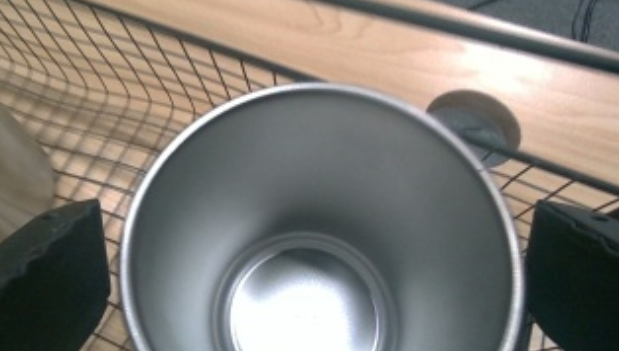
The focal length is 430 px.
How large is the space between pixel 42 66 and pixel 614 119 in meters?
0.32

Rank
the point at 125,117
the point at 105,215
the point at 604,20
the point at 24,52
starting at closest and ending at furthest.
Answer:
the point at 105,215
the point at 125,117
the point at 24,52
the point at 604,20

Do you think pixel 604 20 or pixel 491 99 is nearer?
pixel 491 99

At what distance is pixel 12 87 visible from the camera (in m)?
0.24

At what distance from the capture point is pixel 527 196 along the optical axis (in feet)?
0.71

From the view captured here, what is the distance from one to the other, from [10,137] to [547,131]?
258 millimetres

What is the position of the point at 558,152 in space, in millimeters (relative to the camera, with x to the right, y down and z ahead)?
(126, -11, 228)

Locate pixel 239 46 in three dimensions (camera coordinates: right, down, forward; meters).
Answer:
(-0.042, -0.077, 0.256)

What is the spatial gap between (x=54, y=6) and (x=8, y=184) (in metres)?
0.15

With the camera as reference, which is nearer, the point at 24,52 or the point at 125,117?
the point at 125,117

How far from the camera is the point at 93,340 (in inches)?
6.84

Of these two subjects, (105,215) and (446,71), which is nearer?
(105,215)

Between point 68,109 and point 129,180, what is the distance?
62mm

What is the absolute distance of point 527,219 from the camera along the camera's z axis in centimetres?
21.2

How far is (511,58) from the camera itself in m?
0.26

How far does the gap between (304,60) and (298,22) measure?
0.03m

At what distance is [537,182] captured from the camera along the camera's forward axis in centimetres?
22.1

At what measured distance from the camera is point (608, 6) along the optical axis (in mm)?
1262

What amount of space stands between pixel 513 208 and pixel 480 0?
122.2 centimetres

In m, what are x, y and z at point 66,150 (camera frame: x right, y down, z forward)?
(-0.129, -0.013, 0.217)

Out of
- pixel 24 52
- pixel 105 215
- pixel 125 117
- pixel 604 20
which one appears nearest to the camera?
pixel 105 215

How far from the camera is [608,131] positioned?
0.23 m

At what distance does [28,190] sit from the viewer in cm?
18.3
